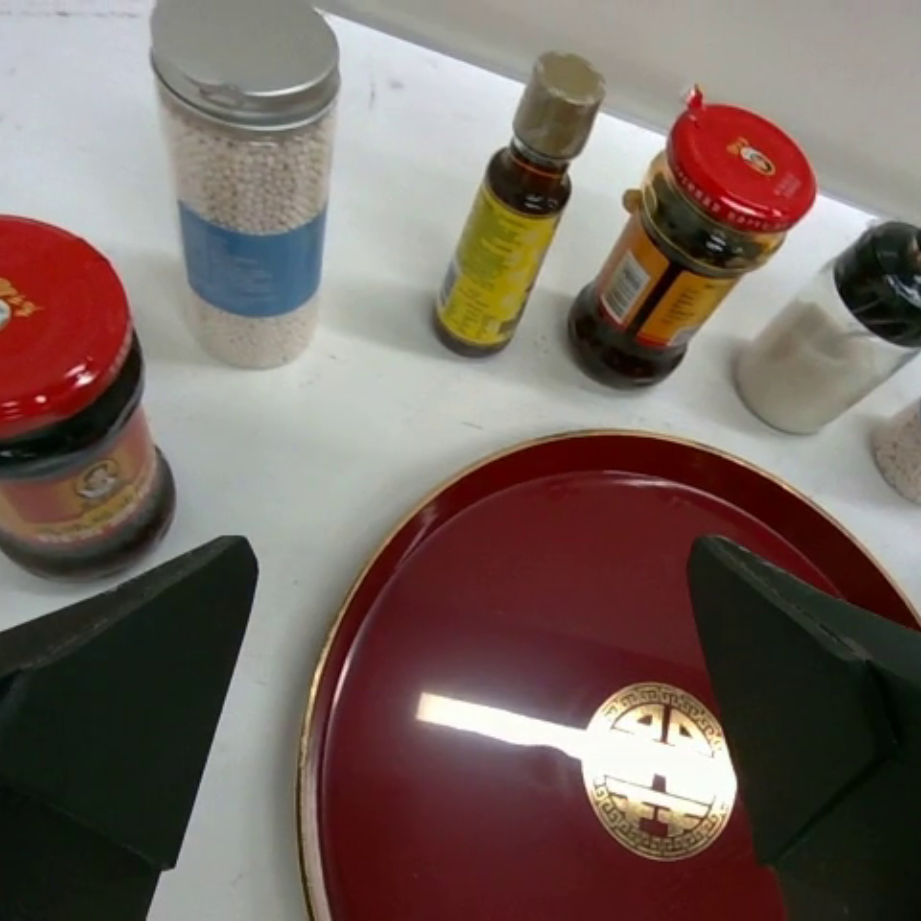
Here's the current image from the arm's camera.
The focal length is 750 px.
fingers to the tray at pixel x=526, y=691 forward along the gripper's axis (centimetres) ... 4.7
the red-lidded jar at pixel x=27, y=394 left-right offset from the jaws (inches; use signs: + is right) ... -4.3
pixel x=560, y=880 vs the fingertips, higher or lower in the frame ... lower
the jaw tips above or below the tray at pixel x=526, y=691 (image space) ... above
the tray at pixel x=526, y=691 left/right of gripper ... right
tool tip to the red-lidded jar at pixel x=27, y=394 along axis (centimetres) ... 4.8
